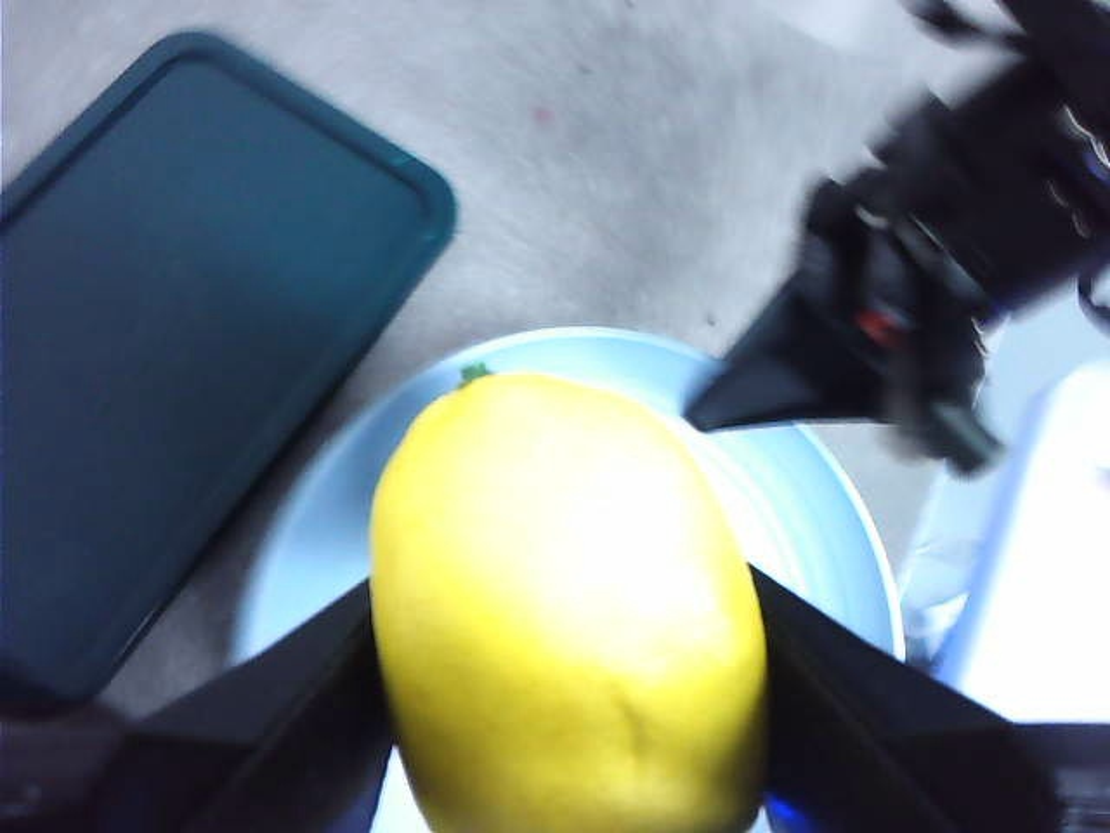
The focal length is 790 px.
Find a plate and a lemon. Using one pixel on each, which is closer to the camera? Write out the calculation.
Plate: at (795, 504), depth ≈ 33.0 cm
Lemon: at (568, 625), depth ≈ 8.4 cm
Comparison: 8.4 < 33.0
Closer: lemon
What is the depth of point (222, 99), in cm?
37.1
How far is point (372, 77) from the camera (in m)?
0.39
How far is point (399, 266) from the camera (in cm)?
35.6
